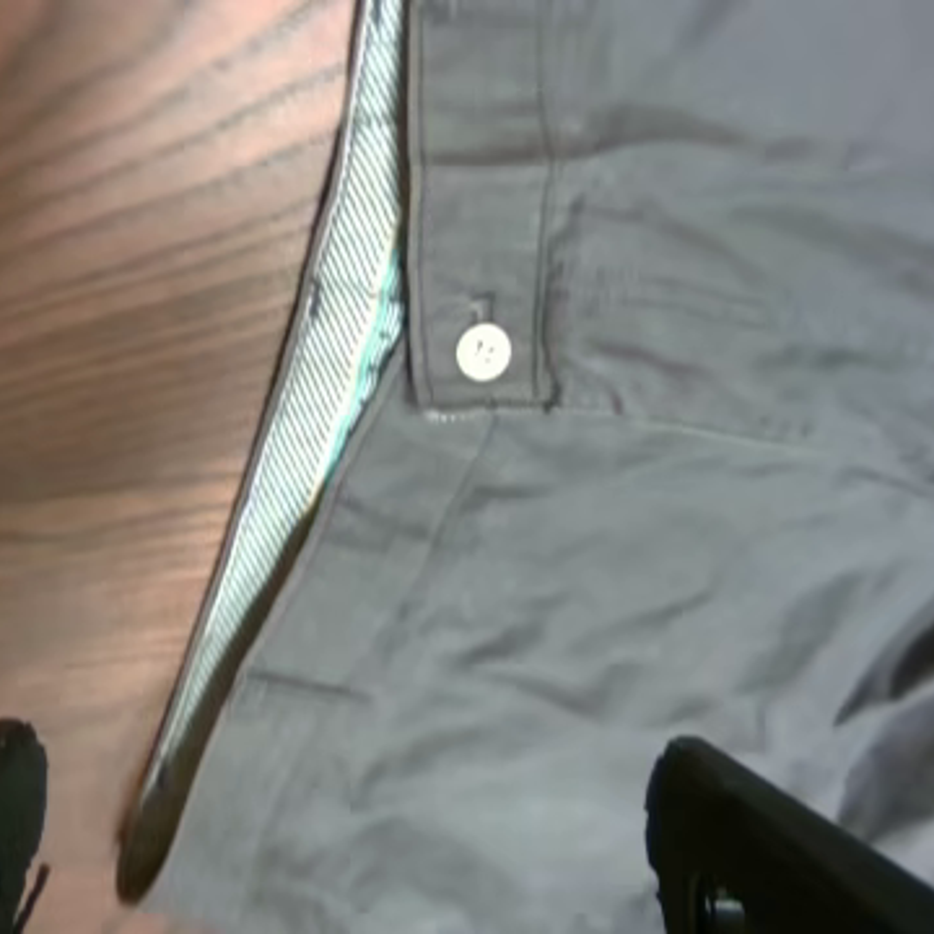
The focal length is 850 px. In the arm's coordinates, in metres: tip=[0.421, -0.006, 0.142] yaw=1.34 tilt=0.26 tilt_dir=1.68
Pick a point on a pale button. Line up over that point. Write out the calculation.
Pale button: at (486, 346)
Where the gripper would land: (216, 397)
Error right in the image: about 0.079 m
Error up in the image: about 0.010 m
Image right, in the arm's axes = (cos(yaw), sin(yaw)) = (cos(1.34), sin(1.34)) = (0.229, 0.973)
Image up, in the arm's axes = (-sin(yaw), cos(yaw)) = (-0.973, 0.229)
Move = error right * image right + error up * image up = 0.079 * (0.229, 0.973) + 0.010 * (-0.973, 0.229) = (0.008, 0.079) m
New position = tip + move = (0.421, -0.006) + (0.008, 0.079) = (0.429, 0.073) m
Length of the move = sqrt(0.008^2 + 0.079^2) = 0.079 m
Lined up before moving (within 0.02 m)? 0.079 >= 0.02, so no
